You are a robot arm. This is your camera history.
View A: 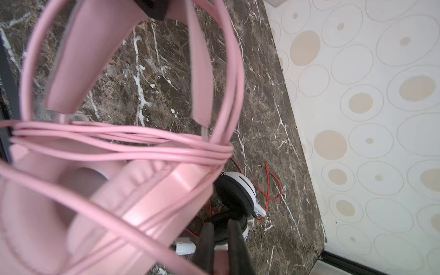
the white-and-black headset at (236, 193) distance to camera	32.4 cm
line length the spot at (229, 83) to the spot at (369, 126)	59.0 cm
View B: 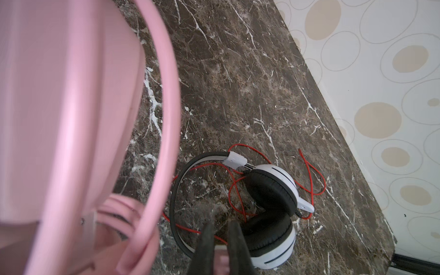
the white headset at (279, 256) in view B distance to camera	23.3 cm
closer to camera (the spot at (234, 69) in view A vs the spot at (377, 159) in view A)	The spot at (234, 69) in view A
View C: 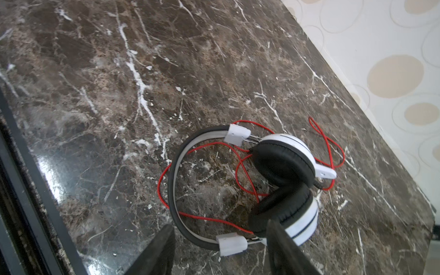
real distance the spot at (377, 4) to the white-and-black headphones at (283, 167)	48.2 cm
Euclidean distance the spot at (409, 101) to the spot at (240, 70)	45.7 cm
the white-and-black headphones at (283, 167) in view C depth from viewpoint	24.2 cm
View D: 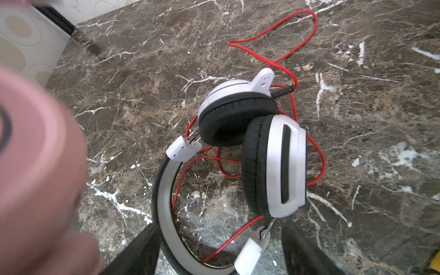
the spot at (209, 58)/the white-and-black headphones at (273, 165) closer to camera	The white-and-black headphones at (273, 165)
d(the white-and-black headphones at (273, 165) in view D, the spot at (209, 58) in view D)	27.5 cm
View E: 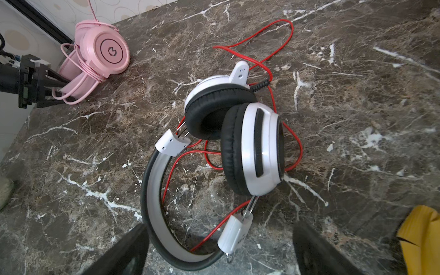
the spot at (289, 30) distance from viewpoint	31.1 cm
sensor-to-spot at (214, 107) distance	18.9 cm
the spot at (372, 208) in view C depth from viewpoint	37.9 cm
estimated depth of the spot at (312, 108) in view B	52.2 cm
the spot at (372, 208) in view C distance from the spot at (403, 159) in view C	22.7 cm
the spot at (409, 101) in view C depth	42.2 cm
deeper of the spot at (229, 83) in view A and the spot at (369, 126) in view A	The spot at (369, 126) in view A
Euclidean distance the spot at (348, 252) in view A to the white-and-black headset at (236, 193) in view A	62.0 cm
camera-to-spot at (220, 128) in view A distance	10.3 cm
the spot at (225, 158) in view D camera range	24.5 cm
